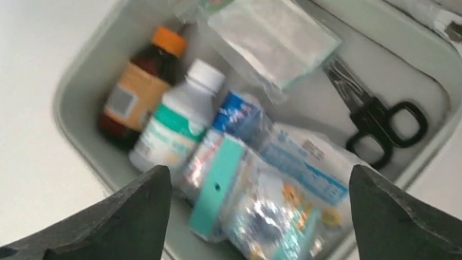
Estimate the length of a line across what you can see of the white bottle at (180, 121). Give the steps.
Actual size ≈ 4.2 cm
Edge pixels: (157, 107), (203, 134)
Size in pixels = √((203 - 157)² + (134 - 107)²) = 53 px
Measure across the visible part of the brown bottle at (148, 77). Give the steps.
Actual size ≈ 10.7 cm
Edge pixels: (108, 139), (177, 34)
Size in pixels = √((177 - 108)² + (139 - 34)²) = 126 px
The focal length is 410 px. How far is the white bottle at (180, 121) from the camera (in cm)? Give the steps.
Depth = focal length · actual size / size in pixels = 410 · 4.2 / 53 = 32.5 cm
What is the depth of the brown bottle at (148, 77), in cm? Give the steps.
Depth = focal length · actual size / size in pixels = 410 · 10.7 / 126 = 34.8 cm
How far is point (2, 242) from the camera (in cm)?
42.1
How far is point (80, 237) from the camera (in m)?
0.082
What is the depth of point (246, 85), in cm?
35.0
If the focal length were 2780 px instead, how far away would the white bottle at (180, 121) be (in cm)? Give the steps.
Depth = focal length · actual size / size in pixels = 2780 · 4.2 / 53 = 220.3 cm
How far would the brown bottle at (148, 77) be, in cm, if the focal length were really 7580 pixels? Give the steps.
Depth = focal length · actual size / size in pixels = 7580 · 10.7 / 126 = 643.7 cm
